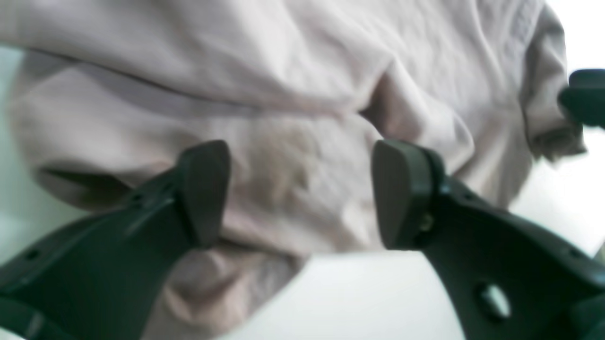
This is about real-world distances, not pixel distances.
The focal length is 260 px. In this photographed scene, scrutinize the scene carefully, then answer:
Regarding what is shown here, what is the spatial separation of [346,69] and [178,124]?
8.9 cm

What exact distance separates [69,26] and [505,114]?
0.30 m

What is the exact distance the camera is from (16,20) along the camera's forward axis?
0.10 metres

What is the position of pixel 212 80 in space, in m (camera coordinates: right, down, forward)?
(-0.043, -0.042, 0.117)

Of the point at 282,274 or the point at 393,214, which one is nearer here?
the point at 393,214

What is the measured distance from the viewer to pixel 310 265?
6.51 inches

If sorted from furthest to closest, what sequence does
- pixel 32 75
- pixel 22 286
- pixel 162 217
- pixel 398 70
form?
1. pixel 398 70
2. pixel 32 75
3. pixel 162 217
4. pixel 22 286

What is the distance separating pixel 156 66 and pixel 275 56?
0.171ft

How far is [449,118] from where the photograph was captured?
18.0 cm

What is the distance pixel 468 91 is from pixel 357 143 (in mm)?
134

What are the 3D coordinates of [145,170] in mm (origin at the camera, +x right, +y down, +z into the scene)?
(-67, -1, 106)

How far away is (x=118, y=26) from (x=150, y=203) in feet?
0.28

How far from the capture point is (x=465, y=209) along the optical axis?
0.07 m

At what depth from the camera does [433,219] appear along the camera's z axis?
0.252ft

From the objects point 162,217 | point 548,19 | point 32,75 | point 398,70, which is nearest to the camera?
point 162,217

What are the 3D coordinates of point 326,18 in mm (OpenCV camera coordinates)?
(10, -78, 129)

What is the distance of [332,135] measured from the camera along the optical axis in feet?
0.48

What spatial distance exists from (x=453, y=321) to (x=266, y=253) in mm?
155

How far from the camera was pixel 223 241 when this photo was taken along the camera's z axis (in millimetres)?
138

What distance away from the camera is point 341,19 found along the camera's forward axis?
13.1 cm

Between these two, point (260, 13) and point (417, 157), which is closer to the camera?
point (417, 157)

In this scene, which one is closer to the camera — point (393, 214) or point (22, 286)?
point (22, 286)

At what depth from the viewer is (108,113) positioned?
0.375 ft
